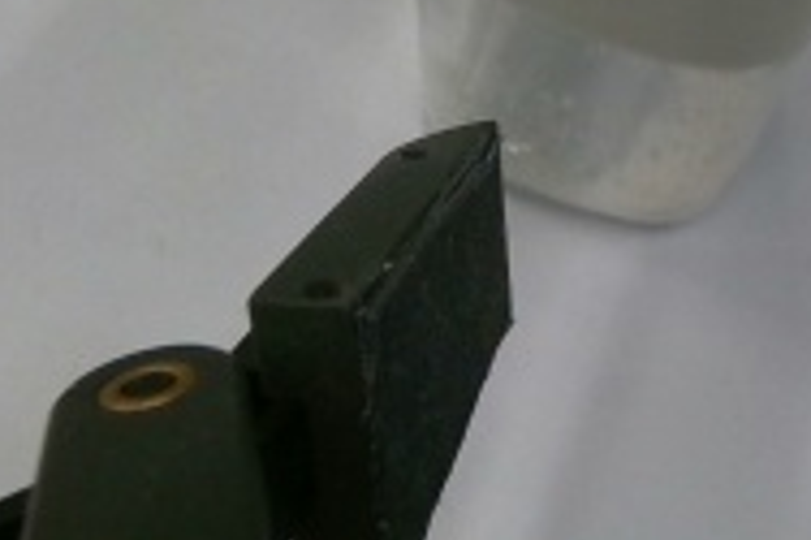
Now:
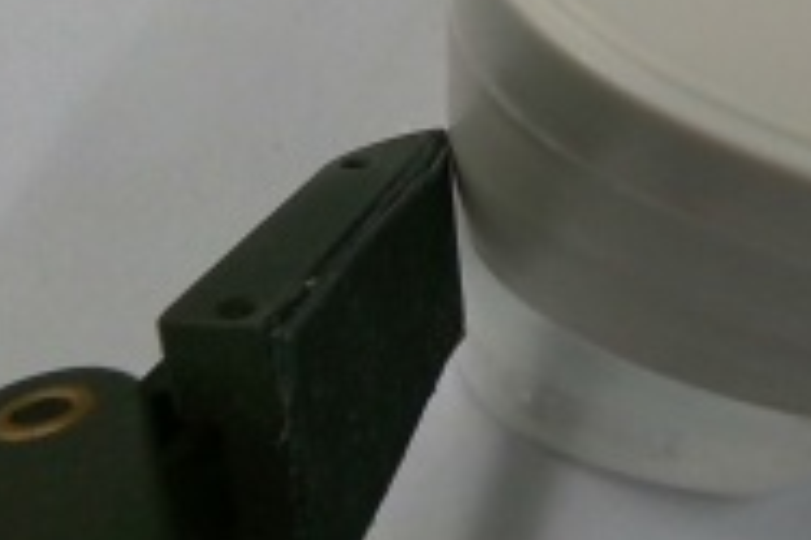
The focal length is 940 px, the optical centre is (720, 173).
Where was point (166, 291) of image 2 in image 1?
[206, 44]
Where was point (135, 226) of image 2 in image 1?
out of view
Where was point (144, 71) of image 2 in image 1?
out of view
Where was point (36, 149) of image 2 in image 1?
out of view
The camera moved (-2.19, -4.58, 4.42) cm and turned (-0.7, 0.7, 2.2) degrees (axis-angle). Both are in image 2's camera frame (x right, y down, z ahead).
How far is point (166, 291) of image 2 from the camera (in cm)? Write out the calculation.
Same point in image 1: (206, 44)
Lens distortion: small
Without the rotation = (206, 44) rotated by (0.7, -0.7, -2.2) degrees = (185, 52)
Parallax in y = 52 - 291 = -239 px
Pixels from centre = 52 - 173 = -121 px
Depth = (focal length * move down - pixels from centre * move ahead) / parallax = (940 * (-4.58) - (-121) * 4.42) / (-239) = (-4305.2 - (-534.82)) / (-239) = -3770.38 / (-239) = 15.8 cm
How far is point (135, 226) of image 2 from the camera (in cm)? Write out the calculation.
Same point in image 1: out of view, so can't triangulate
Depth ≈ 15.9 cm
